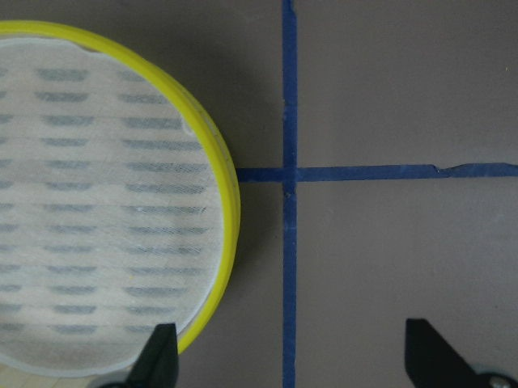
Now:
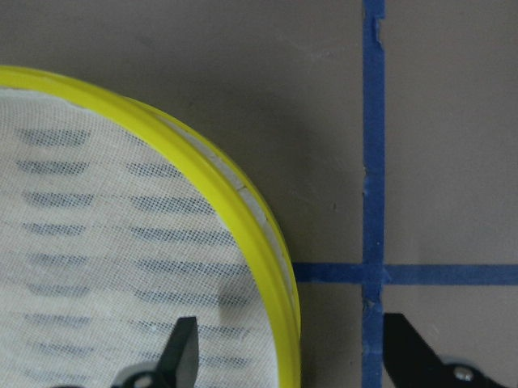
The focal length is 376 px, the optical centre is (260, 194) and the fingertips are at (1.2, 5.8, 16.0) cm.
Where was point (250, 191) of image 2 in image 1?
[206, 114]
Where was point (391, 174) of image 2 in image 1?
[301, 104]
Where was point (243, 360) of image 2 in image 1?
[201, 229]
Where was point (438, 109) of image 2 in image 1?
[333, 59]
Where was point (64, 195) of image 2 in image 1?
[71, 116]
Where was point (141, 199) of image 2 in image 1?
[128, 119]
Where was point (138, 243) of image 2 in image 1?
[127, 151]
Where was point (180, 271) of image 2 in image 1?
[157, 169]
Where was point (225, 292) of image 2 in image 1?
[188, 182]
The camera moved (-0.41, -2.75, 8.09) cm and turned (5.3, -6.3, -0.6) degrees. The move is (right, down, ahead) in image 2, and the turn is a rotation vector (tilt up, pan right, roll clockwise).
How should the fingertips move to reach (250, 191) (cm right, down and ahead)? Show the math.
Same point in image 1: (206, 114)
Lens distortion: small
Corrected for the turn = (206, 114) rotated by (-5.3, 6.3, 0.6) degrees = (249, 150)
Shift in y = 150 - 191 = -41 px
Pixels from centre = 150 - 194 = -44 px
Depth = (focal length × move down - pixels from centre × move ahead) / shift = (376 × (-2.75) - (-44) × 8.09) / (-41) = (-1034 - (-355.96)) / (-41) = -678.04 / (-41) = 16.5 cm
Right of the camera = (x - centre x) × depth / focal length = (250 - 260) × 16.5 / 376 = -0.4 cm
Down from the camera = (y - centre y) × depth / focal length = (191 - 194) × 16.5 / 376 = -0.1 cm
From the fingertips = (right, down, depth) - fingertips = (-0.4, -0.1, 16.5) - (1.2, 5.8, 16.0) = (-1.6, -5.9, 0.5) cm
Between the fingers? no
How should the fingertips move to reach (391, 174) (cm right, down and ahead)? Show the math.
Same point in image 1: (301, 104)
Lens distortion: small
Corrected for the turn = (301, 104) rotated by (-5.3, 6.3, 0.6) degrees = (343, 139)
Shift in x = 343 - 391 = -48 px
Pixels from centre = 343 - 260 = 83 px
Depth = (focal length × move right - pixels from centre × move ahead) / shift = (376 × (-0.41) - 83 × 8.09) / (-48) = (-154.16 - 671.47) / (-48) = -825.63 / (-48) = 17.2 cm
Right of the camera = (x - centre x) × depth / focal length = (391 - 260) × 17.2 / 376 = 6.0 cm
Down from the camera = (y - centre y) × depth / focal length = (174 - 194) × 17.2 / 376 = -0.9 cm
From the fingertips = (right, down, depth) - fingertips = (6.0, -0.9, 17.2) - (1.2, 5.8, 16.0) = (4.8, -6.7, 1.2) cm
Between the fingers? no
